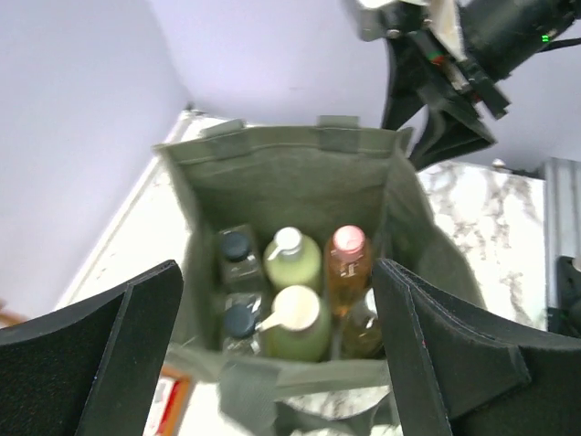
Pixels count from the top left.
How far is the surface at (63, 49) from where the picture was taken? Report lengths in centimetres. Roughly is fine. Close to 51 centimetres.
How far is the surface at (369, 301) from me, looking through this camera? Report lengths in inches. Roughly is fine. It's roughly 15 inches from the lens.
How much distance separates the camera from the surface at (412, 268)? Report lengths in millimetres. The surface at (412, 268) sits about 370 millimetres away.
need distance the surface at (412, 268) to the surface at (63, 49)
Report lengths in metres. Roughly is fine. 0.56 metres
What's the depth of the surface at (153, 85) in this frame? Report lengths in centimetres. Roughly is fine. 71 centimetres from the camera.
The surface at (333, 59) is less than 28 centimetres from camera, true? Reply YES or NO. NO.
